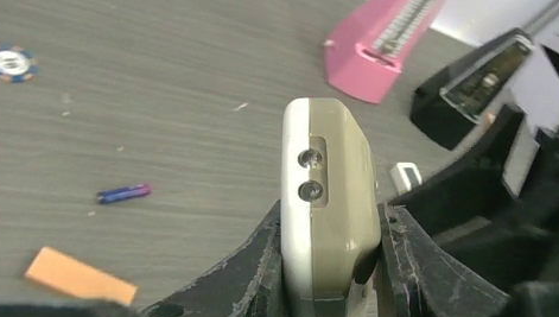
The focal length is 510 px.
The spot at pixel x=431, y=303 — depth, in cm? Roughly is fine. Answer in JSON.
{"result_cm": 8}

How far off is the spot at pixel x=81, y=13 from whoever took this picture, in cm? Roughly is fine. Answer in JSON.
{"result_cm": 57}

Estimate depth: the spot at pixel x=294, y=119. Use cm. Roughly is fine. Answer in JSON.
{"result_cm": 12}

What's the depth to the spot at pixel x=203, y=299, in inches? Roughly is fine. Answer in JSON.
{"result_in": 3}

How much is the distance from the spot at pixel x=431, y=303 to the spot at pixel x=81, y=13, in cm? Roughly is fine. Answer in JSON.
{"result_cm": 57}

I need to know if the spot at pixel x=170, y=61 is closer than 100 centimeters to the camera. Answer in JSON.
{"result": true}

